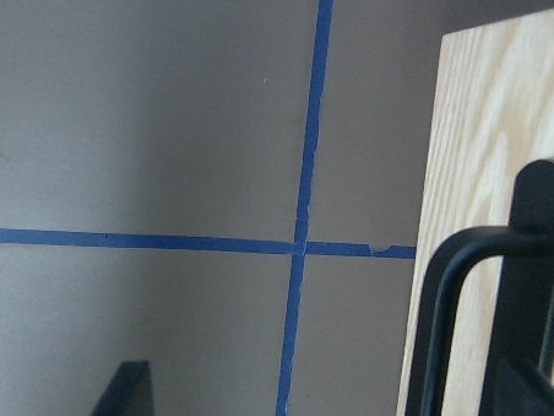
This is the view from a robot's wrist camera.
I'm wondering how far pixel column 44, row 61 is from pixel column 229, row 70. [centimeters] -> 11.6
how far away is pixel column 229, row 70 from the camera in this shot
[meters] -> 0.384
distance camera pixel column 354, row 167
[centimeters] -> 41.0
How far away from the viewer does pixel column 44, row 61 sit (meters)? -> 0.366
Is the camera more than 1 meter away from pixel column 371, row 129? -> no
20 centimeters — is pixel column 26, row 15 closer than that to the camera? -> no
